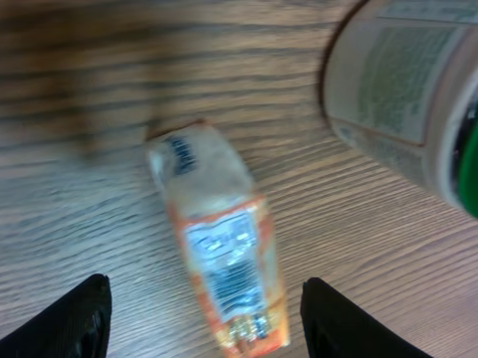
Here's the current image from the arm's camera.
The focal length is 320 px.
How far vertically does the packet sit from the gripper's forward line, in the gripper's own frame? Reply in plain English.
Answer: Seen from the wrist camera, the packet sits off the gripper axis vertically, at 0.030 m up.
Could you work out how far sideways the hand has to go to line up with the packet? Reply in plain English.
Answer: Relative to the jaws, the side-to-side position of the packet is 0.002 m to the right.
